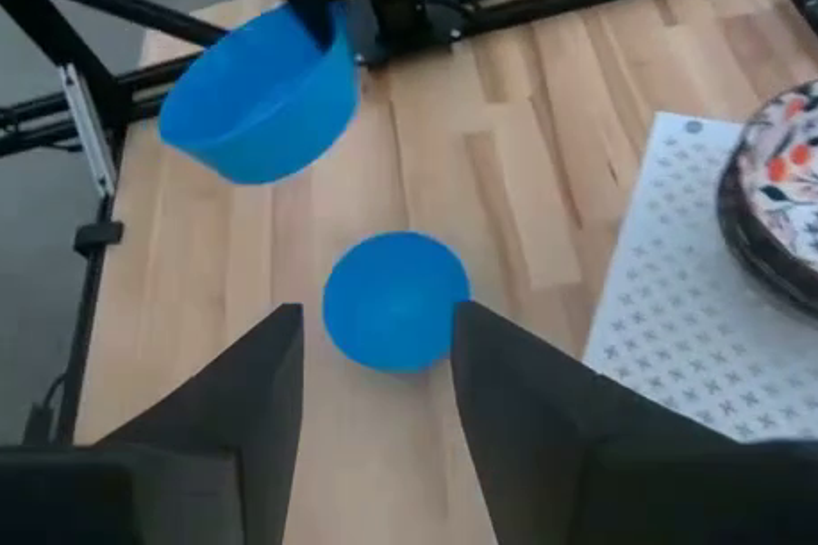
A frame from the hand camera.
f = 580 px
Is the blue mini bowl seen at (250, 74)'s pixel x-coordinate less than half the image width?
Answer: yes
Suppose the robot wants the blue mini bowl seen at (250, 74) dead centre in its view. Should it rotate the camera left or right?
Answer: left
